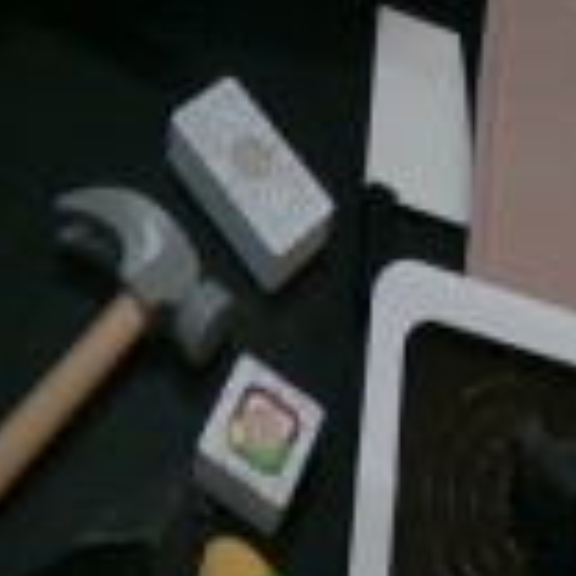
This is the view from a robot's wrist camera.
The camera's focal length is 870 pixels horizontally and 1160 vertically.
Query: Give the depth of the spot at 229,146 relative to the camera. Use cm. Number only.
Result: 38
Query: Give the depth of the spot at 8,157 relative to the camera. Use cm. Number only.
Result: 38
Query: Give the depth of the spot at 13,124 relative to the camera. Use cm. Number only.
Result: 39
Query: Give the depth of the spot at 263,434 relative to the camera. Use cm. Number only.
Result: 32
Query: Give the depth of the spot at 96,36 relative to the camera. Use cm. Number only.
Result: 42
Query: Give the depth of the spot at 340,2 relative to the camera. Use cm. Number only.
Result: 46
